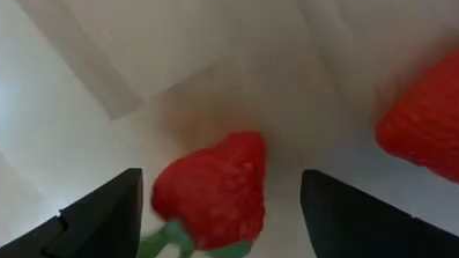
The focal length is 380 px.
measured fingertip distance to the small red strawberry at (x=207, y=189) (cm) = 1.6
